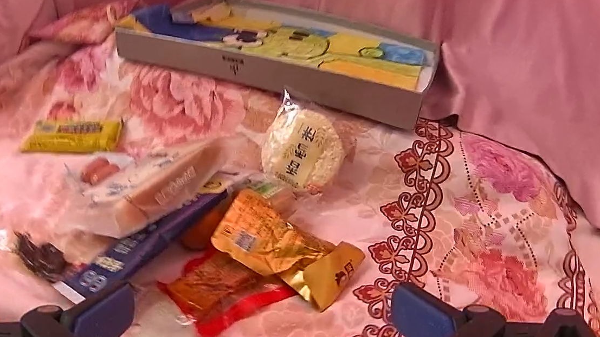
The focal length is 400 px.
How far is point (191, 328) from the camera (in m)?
0.220
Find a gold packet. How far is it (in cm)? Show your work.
Pixel: (251, 233)
Opposite edges: (226, 213), (345, 283)
Span in pixels = sqrt((345 - 226)**2 + (283 - 213)**2) = 138 px
Actual span ~ 9.6 cm
Depth = focal length * actual span / span in pixels = 400 * 9.6 / 138 = 27.8 cm
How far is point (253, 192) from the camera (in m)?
0.301
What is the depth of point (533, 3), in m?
0.439
